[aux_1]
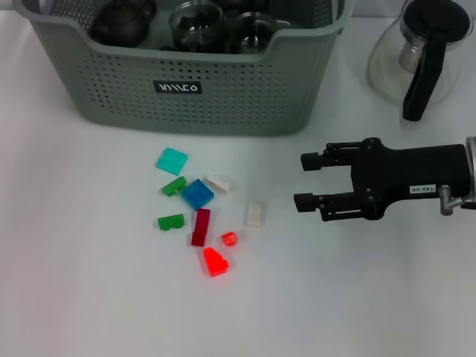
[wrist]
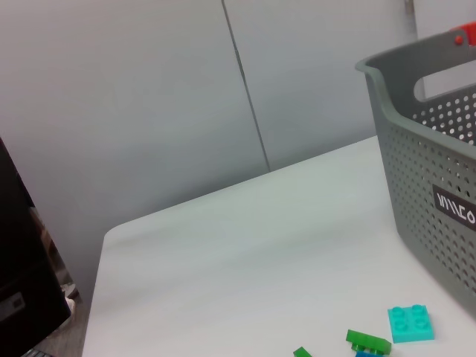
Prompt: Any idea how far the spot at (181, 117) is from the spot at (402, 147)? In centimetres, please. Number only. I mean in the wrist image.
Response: 44.5

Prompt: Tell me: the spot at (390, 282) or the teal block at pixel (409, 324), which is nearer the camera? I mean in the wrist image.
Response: teal block at pixel (409, 324)

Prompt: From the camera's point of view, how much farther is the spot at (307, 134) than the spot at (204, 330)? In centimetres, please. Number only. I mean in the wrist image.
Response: 36.0

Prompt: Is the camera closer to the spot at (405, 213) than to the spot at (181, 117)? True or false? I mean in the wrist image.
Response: true

